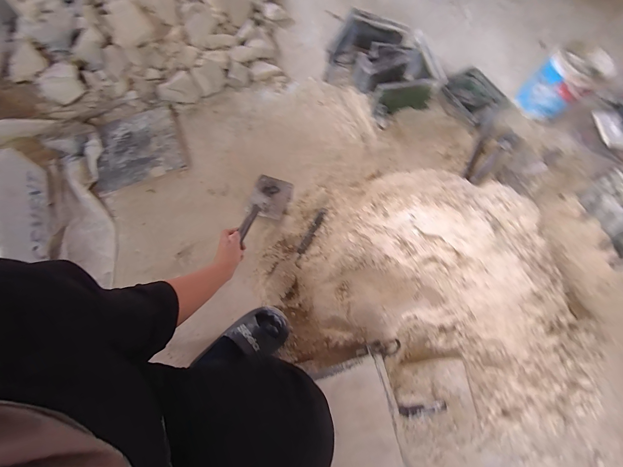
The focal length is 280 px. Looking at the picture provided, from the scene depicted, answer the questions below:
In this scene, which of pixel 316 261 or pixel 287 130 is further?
pixel 287 130

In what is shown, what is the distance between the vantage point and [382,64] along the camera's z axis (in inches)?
33.98

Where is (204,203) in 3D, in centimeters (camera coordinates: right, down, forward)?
(-30.5, -8.5, 80.7)

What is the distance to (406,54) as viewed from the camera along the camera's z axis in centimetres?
89.1

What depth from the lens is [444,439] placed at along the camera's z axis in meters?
0.642

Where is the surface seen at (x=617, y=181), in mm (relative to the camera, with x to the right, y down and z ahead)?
(777, -133, 718)

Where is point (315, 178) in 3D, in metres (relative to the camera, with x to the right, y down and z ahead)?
(0.012, -0.166, 0.849)

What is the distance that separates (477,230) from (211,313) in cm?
65.5

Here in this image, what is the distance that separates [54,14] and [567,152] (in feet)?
5.489

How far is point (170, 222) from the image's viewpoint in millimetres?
783

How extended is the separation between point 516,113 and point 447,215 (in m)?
0.613

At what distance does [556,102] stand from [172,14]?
126.1cm

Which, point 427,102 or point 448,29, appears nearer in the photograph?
point 427,102

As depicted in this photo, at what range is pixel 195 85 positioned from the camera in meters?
0.887

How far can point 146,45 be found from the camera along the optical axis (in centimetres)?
90.1

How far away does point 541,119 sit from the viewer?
95.0 cm

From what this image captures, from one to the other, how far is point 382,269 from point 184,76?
82.8cm

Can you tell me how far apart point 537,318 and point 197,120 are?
1.061 metres

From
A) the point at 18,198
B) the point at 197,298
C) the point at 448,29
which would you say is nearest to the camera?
the point at 197,298

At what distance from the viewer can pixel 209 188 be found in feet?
2.697

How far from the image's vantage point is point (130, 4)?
0.861 metres

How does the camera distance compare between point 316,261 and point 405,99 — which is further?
point 405,99

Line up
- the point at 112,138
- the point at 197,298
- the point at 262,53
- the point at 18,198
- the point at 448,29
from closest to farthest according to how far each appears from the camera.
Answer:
the point at 197,298 < the point at 18,198 < the point at 112,138 < the point at 262,53 < the point at 448,29
